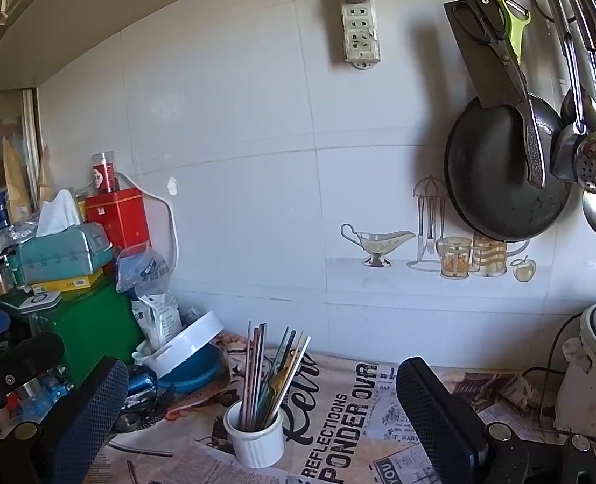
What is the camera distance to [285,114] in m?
0.57

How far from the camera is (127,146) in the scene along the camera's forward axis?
702mm

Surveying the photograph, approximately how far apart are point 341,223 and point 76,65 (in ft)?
2.76

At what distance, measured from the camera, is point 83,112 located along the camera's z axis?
721 mm

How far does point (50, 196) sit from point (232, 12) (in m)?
0.68

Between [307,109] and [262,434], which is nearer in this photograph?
[262,434]

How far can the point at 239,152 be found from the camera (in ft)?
2.04

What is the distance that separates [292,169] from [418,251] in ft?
0.89

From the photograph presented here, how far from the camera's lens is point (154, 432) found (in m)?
0.52

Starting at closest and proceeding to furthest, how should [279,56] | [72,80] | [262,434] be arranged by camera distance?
[262,434]
[279,56]
[72,80]

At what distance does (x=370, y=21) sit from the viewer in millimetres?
442

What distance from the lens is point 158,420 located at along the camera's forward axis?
0.52 metres

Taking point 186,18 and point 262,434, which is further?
point 186,18

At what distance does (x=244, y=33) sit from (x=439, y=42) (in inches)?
13.86

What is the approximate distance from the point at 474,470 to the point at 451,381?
23.70 inches

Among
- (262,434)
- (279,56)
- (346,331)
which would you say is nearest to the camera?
(262,434)

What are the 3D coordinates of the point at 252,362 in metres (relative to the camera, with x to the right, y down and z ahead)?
(-0.072, 0.196, 0.514)

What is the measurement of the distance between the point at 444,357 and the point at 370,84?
1.731 feet

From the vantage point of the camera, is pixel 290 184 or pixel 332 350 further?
pixel 332 350

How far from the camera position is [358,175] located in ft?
1.84

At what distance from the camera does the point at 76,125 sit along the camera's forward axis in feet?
2.43

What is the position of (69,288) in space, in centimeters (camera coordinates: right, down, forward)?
(-49.5, 9.4, 59.4)

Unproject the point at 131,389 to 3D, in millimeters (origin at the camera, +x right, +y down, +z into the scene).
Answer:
(-325, 289, 551)
